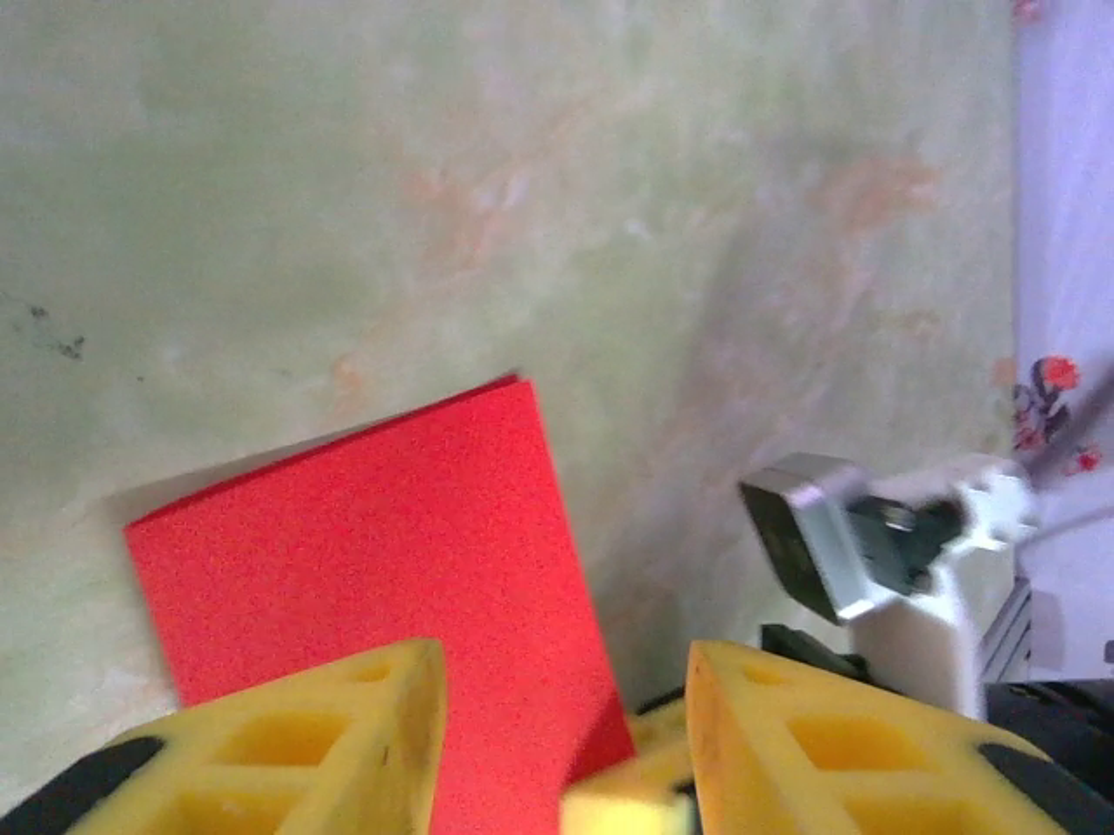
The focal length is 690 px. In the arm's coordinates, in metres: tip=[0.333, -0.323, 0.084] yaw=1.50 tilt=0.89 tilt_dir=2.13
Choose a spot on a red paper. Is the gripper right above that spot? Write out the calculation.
Red paper: pixel (415, 529)
Where the gripper would land: (328, 544)
Error right in the picture: about 0.022 m
Error up in the picture: about 0.001 m
Picture right, in the arm's axes = (cos(yaw), sin(yaw)) = (cos(1.50), sin(1.50)) = (0.071, 0.997)
Picture up, in the arm's axes = (-sin(yaw), cos(yaw)) = (-0.997, 0.071)
Move = error right * picture right + error up * picture up = 0.022 * (0.071, 0.997) + 0.001 * (-0.997, 0.071) = (0.001, 0.022) m
Goal = tip + move = (0.333, -0.323) + (0.001, 0.022) = (0.334, -0.301) m
Length of the move = sqrt(0.001^2 + 0.022^2) = 0.022 m
Lined up (within 0.02 m)? 0.022 >= 0.02, so no
